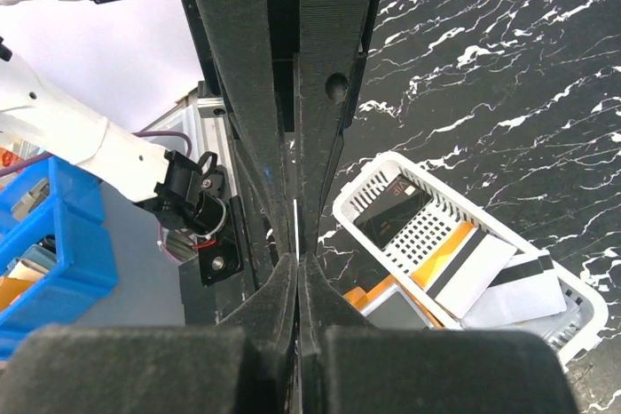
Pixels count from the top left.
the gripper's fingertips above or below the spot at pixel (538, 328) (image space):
Above.
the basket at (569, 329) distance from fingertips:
314 millimeters.
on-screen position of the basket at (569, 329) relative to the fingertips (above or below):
Below.
